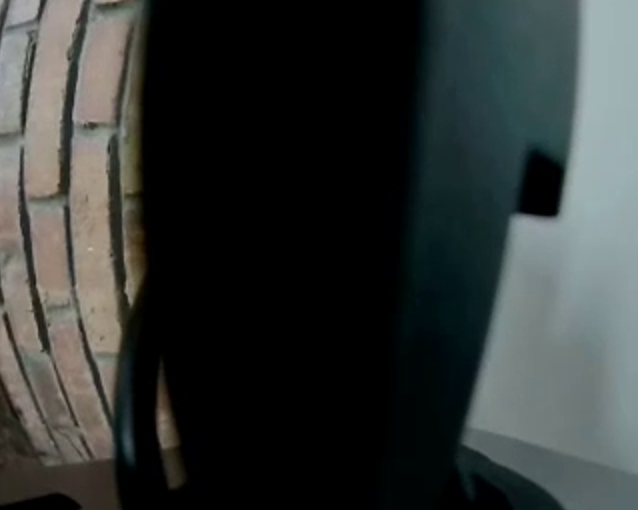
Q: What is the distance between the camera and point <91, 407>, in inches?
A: 15.0in
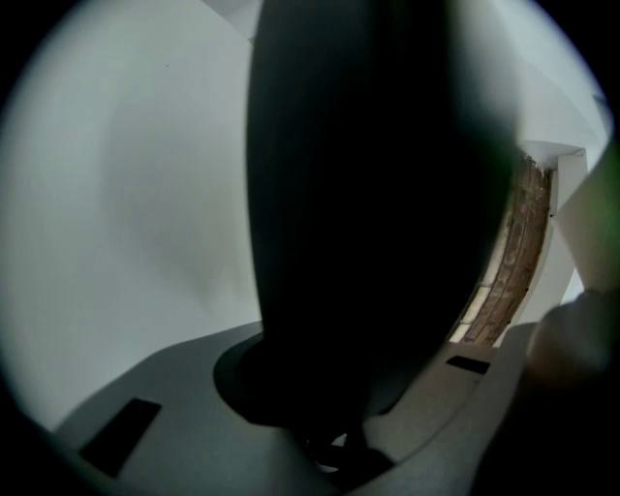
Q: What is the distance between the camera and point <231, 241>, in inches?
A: 7.7in
